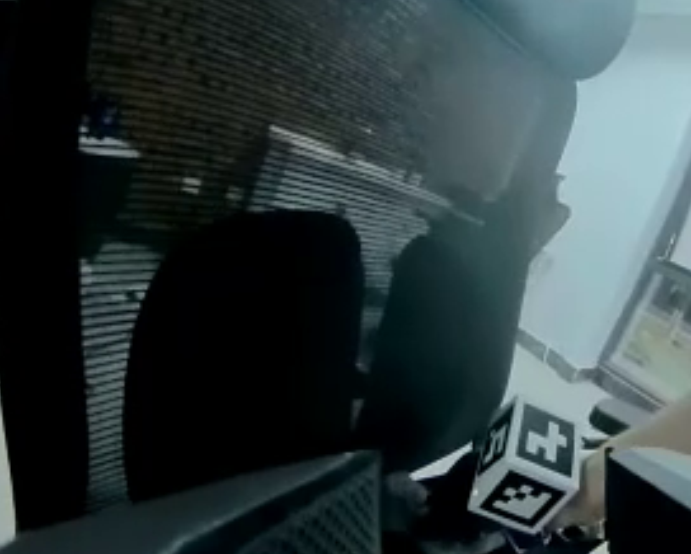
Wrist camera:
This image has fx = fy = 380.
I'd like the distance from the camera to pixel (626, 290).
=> 2.05 m
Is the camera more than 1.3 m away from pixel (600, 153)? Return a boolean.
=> true
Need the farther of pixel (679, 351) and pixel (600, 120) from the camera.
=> pixel (600, 120)
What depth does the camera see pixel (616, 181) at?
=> 2.08 m
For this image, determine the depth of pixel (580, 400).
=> 1.97 m
